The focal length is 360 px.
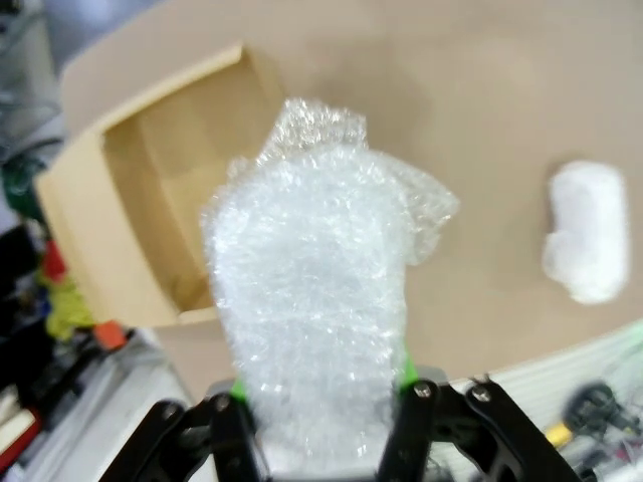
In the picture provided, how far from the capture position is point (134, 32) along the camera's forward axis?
349mm

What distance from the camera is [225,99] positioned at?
0.371 m

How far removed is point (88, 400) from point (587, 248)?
1.981m

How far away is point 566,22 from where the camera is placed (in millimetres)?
297

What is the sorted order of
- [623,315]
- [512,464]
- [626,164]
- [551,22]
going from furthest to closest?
1. [623,315]
2. [626,164]
3. [551,22]
4. [512,464]

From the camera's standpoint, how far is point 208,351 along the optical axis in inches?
19.79

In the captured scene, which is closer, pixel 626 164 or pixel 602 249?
pixel 602 249

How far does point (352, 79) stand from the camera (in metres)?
0.356

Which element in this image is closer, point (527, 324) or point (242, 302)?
point (242, 302)

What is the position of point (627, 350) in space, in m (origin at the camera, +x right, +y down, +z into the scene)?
(0.680, 0.233, 0.592)

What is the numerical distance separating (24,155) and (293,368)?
1775 millimetres

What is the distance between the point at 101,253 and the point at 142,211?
8.1 cm

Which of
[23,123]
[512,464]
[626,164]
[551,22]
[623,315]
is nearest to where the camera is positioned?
[512,464]

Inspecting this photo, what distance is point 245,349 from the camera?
0.101m

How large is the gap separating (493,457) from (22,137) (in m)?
2.123

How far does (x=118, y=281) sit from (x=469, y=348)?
1.522 feet

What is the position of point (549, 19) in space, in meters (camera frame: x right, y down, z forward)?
(0.255, -0.259, 0.300)

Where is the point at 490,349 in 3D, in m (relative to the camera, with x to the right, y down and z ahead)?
(0.231, 0.143, 0.459)

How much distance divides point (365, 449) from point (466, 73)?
369 millimetres

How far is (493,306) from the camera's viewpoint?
43.5 cm

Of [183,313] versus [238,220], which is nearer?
[238,220]

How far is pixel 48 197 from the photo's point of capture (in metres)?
0.396

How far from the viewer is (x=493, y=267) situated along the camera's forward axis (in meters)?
0.416
